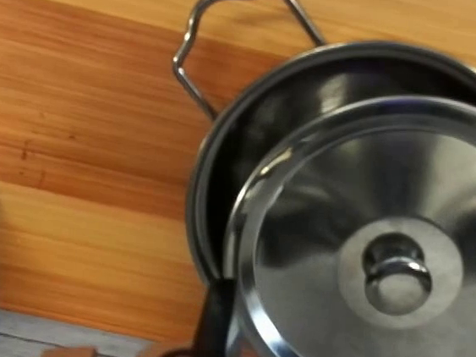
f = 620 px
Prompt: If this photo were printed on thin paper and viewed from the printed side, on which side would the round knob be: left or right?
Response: right

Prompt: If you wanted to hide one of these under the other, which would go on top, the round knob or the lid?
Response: the lid

